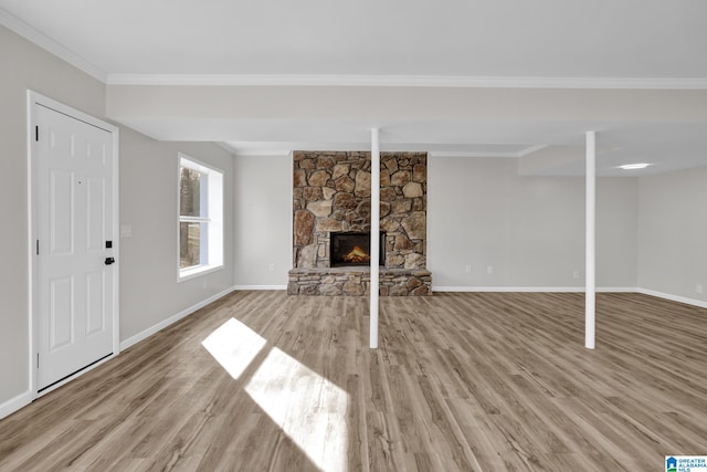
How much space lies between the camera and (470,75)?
3.34m

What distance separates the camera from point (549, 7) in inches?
89.0

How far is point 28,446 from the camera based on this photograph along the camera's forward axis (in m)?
1.96

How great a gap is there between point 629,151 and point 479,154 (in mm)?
2437

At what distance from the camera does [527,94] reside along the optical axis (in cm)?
341

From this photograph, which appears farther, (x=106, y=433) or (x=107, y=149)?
(x=107, y=149)

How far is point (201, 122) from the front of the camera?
348 centimetres

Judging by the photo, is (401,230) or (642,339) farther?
(401,230)

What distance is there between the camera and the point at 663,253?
20.8 feet

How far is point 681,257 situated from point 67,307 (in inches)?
328

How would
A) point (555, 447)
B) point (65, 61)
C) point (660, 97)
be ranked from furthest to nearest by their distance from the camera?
point (660, 97)
point (65, 61)
point (555, 447)

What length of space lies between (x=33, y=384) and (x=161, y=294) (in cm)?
178

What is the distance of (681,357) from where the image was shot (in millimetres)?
3334

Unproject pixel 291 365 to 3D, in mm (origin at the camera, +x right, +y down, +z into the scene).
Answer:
(-540, 1118, 3113)

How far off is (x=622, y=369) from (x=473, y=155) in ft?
14.8

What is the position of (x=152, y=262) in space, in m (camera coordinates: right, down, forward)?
(-2.24, 0.30, 4.02)

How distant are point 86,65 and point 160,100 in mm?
578

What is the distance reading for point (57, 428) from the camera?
214cm

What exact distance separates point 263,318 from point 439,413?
2.93 meters

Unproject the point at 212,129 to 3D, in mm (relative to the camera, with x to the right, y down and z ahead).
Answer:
(-1479, -1114, 3779)

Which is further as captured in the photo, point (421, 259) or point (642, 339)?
point (421, 259)

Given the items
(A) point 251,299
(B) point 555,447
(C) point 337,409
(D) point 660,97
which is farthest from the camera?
(A) point 251,299

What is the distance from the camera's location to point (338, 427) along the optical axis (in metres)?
2.15
